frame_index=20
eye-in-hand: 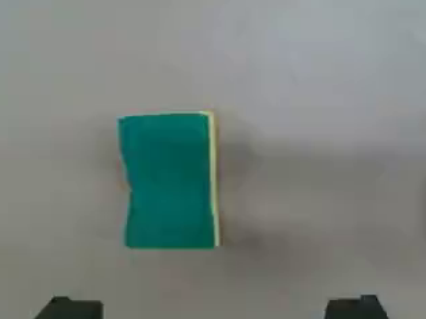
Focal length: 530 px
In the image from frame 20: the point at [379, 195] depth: 38.7 centimeters
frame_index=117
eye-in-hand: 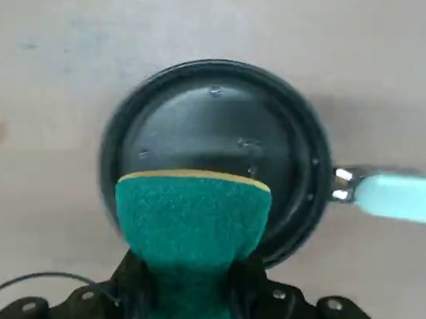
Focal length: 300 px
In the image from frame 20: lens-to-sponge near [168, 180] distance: 39.3 centimeters
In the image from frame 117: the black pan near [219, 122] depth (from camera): 22.2 centimeters
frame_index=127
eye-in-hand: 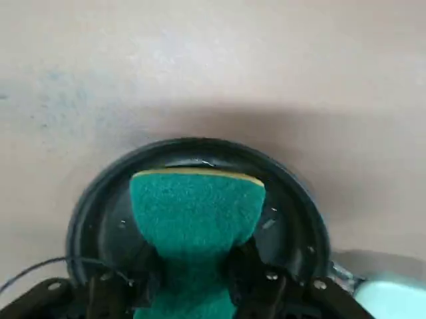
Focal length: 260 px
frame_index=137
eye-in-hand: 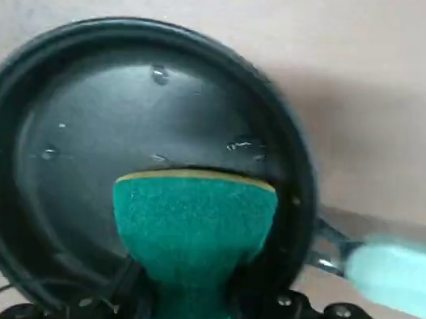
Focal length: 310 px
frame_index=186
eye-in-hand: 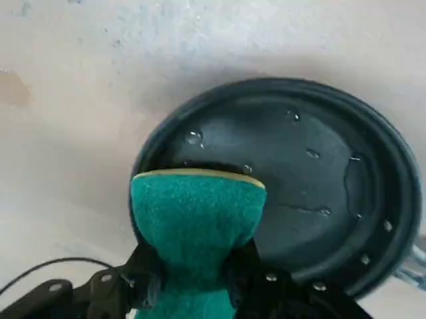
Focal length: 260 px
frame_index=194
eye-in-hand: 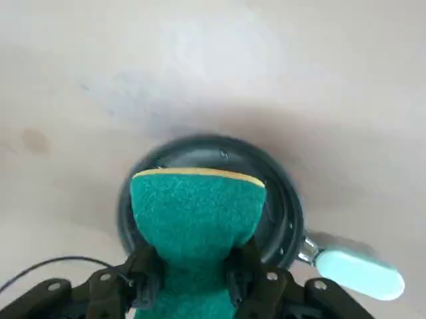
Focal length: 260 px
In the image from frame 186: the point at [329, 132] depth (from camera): 14.8 centimeters
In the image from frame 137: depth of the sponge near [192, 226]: 12.2 centimeters
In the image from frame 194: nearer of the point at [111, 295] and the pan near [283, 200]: The point at [111, 295]
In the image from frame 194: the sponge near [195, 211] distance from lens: 12.1 centimeters
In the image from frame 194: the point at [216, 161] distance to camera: 23.3 centimeters
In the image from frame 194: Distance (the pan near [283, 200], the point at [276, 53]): 12.5 centimeters
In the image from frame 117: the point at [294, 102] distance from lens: 19.7 centimeters
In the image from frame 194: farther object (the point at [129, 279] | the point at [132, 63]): The point at [132, 63]
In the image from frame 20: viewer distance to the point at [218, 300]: 42.3 centimeters
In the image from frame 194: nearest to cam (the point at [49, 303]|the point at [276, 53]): The point at [49, 303]
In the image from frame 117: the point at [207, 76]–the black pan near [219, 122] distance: 3.6 centimeters
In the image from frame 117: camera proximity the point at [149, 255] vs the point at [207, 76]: The point at [149, 255]
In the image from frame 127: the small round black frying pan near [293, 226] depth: 17.3 centimeters
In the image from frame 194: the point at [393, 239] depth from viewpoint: 23.9 centimeters
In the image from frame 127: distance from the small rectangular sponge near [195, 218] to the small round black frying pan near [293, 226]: 8.2 centimeters
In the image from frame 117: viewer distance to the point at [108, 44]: 21.3 centimeters
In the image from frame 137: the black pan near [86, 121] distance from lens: 15.8 centimeters
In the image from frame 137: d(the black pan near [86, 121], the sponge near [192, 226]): 8.0 centimeters
